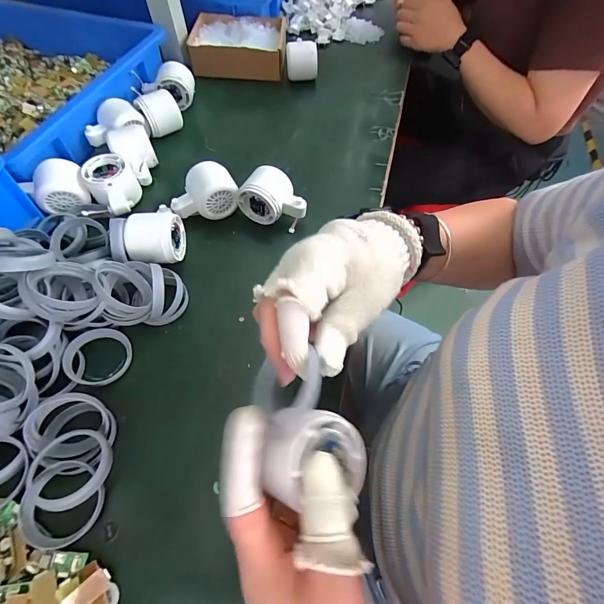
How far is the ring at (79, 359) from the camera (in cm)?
34.1
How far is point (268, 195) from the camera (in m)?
0.410
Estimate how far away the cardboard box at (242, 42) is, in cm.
65.8
